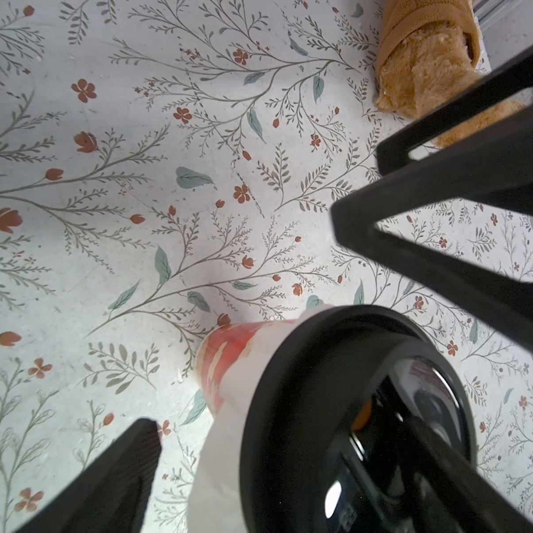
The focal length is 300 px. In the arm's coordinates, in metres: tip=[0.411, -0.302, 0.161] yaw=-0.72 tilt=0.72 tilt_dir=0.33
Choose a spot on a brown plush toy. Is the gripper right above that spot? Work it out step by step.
Brown plush toy: at (427, 59)
Where the gripper would land: (212, 365)
Gap right in the image ≈ 0.197 m
Gap up in the image ≈ 0.266 m
Image right, in the arm's axes = (cos(yaw), sin(yaw)) = (cos(-0.72), sin(-0.72)) = (0.752, -0.659)
Image up, in the arm's axes = (-sin(yaw), cos(yaw)) = (0.659, 0.752)
Move = gap right × image right + gap up × image up = 0.197 × (0.752, -0.659) + 0.266 × (0.659, 0.752) = (0.323, 0.070) m
New position = tip + move = (0.411, -0.302) + (0.323, 0.070) = (0.734, -0.232) m
Length of the move = √(0.323² + 0.070²) = 0.330 m
Lined up (within 0.02 m)? 0.330 ≥ 0.02, so no
